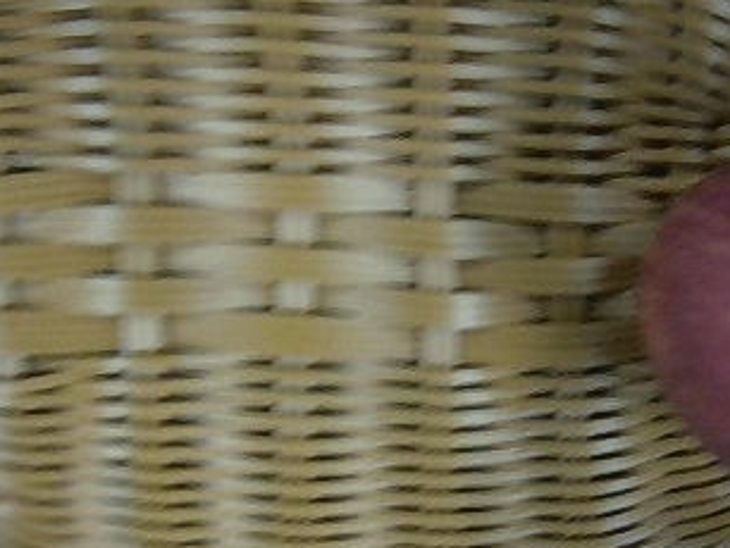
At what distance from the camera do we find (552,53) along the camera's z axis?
24.9cm

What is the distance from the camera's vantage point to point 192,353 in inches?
10.25

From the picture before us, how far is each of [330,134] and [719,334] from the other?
9.6 centimetres

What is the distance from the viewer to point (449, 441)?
0.880 ft

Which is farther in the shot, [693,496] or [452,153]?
[693,496]

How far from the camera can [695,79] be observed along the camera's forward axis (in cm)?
25.1

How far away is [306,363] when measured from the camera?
26.3 centimetres

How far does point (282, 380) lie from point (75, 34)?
8.9 cm

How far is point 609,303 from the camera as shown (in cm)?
26.2

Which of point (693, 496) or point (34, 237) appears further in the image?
point (693, 496)

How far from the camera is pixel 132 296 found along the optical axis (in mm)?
256

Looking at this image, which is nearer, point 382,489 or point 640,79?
point 640,79

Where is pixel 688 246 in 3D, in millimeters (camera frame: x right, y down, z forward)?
(65, -6, 220)

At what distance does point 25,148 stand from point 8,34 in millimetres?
24

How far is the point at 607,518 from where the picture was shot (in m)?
0.28

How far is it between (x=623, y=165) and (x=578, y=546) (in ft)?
0.32

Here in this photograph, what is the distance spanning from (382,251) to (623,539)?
0.319ft

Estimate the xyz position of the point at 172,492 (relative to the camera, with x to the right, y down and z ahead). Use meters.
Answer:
(-0.046, 0.052, 0.268)

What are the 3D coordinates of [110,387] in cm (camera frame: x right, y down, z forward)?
(-5.8, 2.6, 26.0)

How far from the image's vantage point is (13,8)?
0.796 ft

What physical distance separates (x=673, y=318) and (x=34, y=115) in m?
0.14
